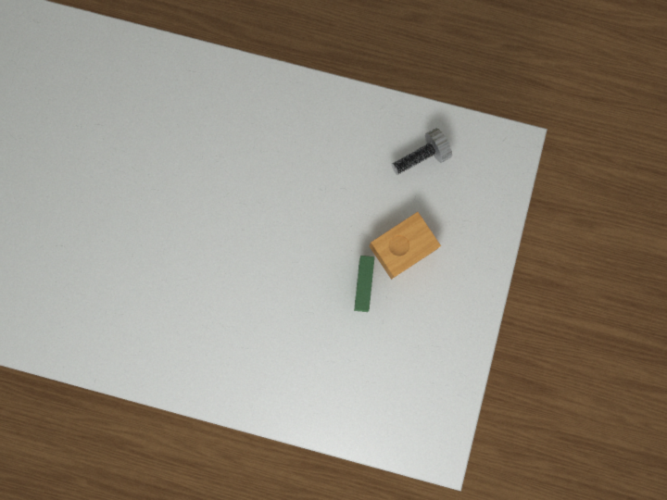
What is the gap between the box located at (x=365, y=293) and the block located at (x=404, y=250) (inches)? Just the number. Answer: 0.3
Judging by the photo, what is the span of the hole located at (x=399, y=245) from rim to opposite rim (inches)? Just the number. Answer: 1.1
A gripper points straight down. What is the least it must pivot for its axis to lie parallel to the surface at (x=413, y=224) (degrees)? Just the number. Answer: 90
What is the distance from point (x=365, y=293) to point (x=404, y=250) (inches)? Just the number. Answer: 3.2
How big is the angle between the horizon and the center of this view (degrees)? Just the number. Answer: 83
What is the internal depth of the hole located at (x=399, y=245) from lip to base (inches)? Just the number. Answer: 0.2
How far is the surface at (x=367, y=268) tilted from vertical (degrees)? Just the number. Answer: 90
